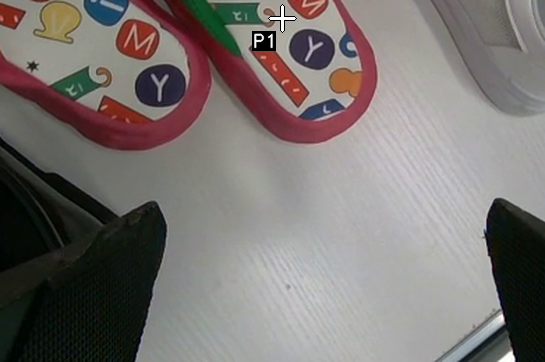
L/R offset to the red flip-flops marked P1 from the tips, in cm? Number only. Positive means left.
+2.5

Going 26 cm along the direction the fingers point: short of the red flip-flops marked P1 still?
No.

